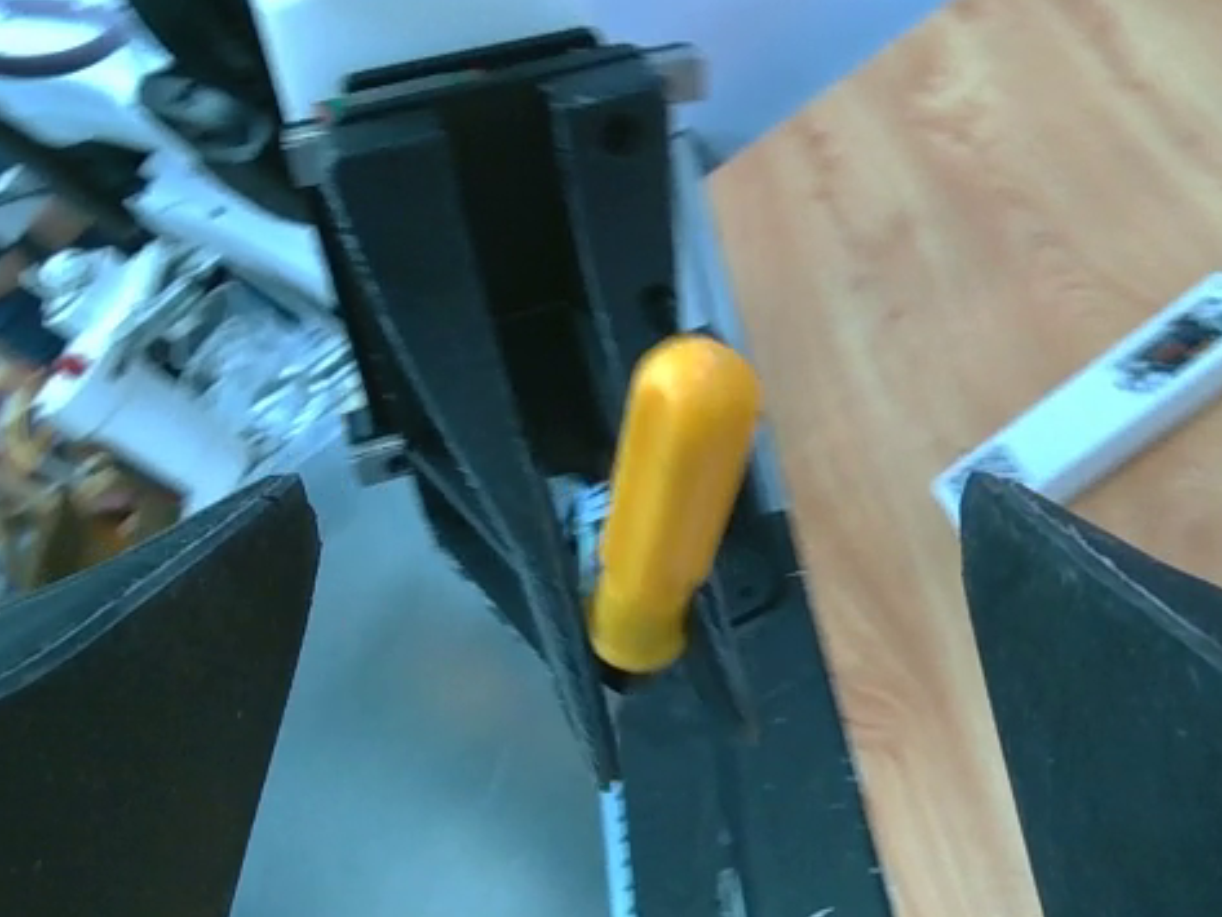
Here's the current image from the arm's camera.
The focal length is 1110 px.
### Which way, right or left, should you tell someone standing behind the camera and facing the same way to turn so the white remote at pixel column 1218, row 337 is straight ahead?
right

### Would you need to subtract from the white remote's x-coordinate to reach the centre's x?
yes

